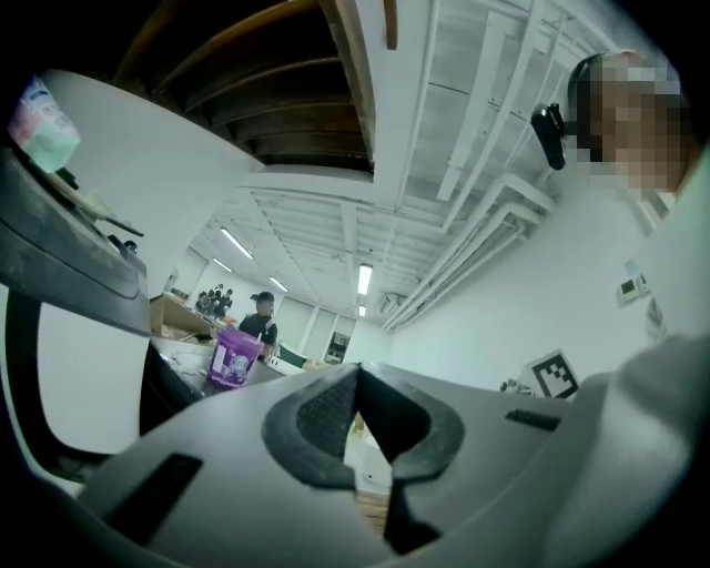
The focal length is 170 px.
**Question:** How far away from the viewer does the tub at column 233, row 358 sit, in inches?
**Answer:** The tub at column 233, row 358 sits about 16.8 inches away.

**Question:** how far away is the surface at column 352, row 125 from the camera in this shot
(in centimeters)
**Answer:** It's about 79.8 centimeters away.

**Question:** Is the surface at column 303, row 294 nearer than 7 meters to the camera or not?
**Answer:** yes

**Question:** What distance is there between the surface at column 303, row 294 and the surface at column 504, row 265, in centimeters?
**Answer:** roughly 503.3 centimeters

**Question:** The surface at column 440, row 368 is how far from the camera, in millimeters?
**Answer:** Maybe 1856 millimeters.

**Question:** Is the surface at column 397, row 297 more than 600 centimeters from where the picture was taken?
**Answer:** no

